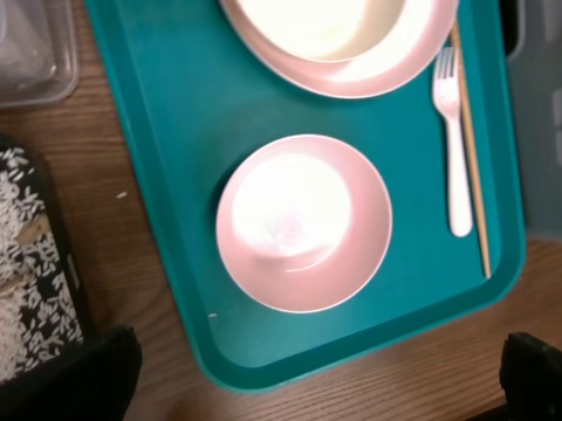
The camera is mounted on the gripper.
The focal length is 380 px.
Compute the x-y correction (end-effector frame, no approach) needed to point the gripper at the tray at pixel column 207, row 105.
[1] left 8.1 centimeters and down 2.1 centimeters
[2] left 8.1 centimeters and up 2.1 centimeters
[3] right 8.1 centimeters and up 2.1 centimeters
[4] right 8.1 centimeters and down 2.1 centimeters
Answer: [2] left 8.1 centimeters and up 2.1 centimeters
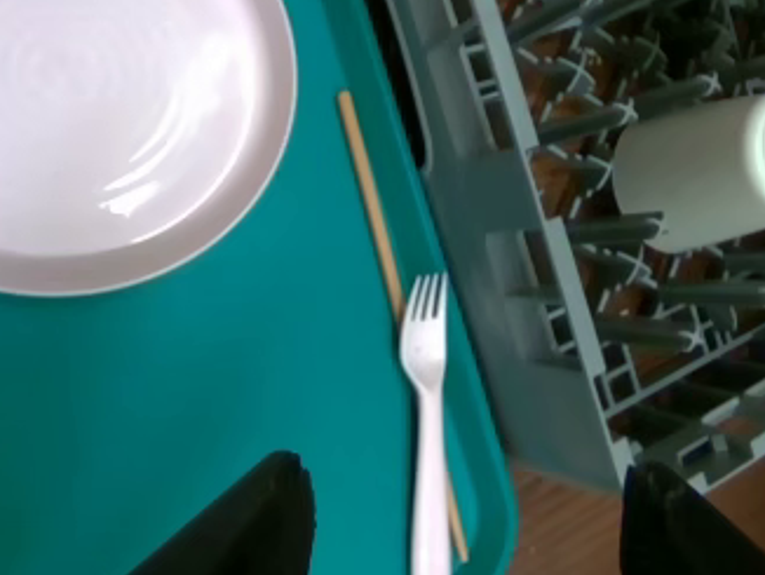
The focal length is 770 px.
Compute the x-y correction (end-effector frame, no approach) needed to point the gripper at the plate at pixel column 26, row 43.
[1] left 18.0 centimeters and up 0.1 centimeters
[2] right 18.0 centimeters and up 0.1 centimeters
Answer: [1] left 18.0 centimeters and up 0.1 centimeters
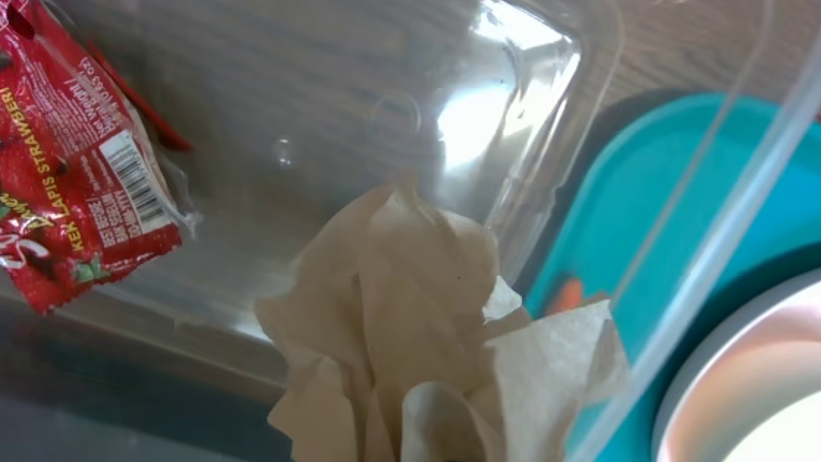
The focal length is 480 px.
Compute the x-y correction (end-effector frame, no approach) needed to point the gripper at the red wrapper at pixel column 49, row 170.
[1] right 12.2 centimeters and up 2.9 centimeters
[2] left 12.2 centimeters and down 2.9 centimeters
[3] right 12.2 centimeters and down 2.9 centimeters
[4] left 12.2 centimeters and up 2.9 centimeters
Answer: [4] left 12.2 centimeters and up 2.9 centimeters
